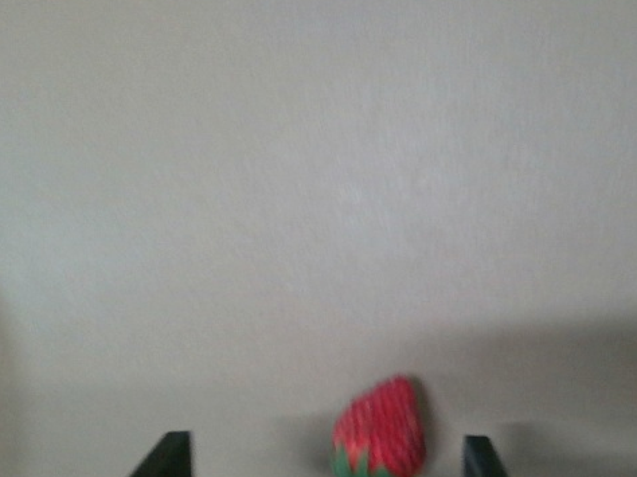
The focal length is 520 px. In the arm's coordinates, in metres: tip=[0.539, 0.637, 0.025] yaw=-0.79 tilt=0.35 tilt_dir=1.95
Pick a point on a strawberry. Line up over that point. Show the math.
Strawberry: at (379, 440)
Where the gripper would land: (347, 437)
Gap right in the image ≈ 0.011 m
Gap up in the image ≈ 0.000 m
Image right, in the arm's axes = (cos(yaw), sin(yaw)) = (cos(-0.79), sin(-0.79)) = (0.704, -0.710)
Image up, in the arm's axes = (-sin(yaw), cos(yaw)) = (0.710, 0.704)
Move = gap right × image right + gap up × image up = 0.011 × (0.704, -0.710) + 0.000 × (0.710, 0.704) = (0.008, -0.008) m
New position = tip + move = (0.539, 0.637) + (0.008, -0.008) = (0.547, 0.629) m
Distance to move = √(0.008² + (-0.008)²) = 0.011 m
Lined up already (within 0.02 m)? 0.011 < 0.02, so yes
